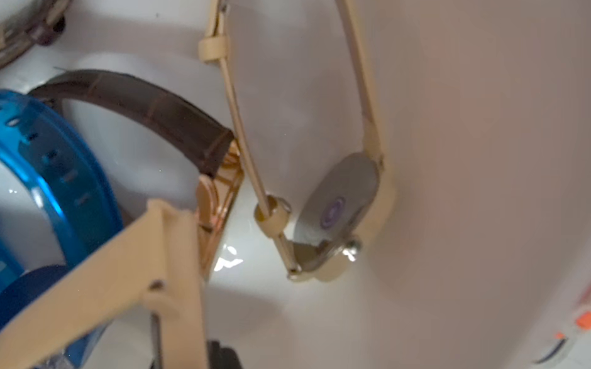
The distance of the slim beige watch at column 308, row 82 from the brown-strapped gold watch at column 138, row 101 is about 2.0 inches.
The distance of the spot at pixel column 245, row 239 from the spot at pixel column 2, row 135 is about 3.2 inches.
The distance of the spot at pixel column 295, row 295 from the spot at pixel column 272, row 29 is about 3.3 inches.
The distance of the spot at pixel column 12, row 241 from the spot at pixel column 73, row 277 is about 3.0 inches.
The camera sees the slim beige watch at column 308, row 82 at a depth of 4.9 inches.
